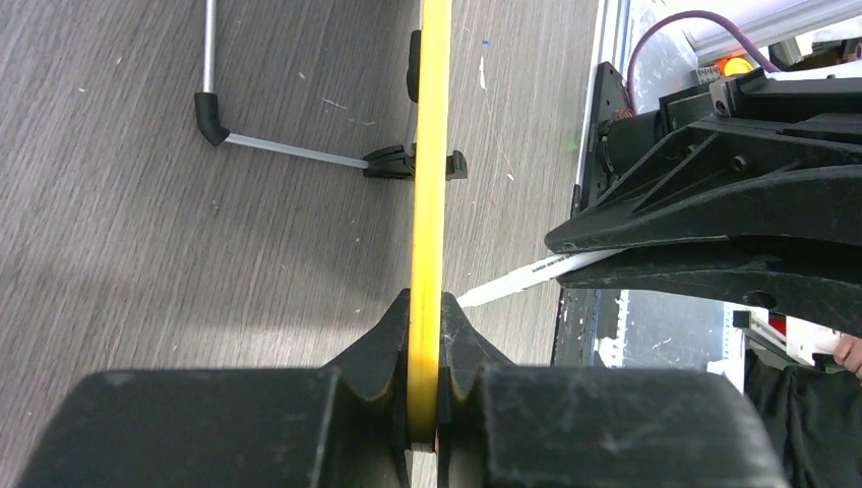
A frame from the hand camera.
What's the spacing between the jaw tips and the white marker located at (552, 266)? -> About 7.1 centimetres
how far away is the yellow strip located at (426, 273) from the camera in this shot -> About 8.6 centimetres
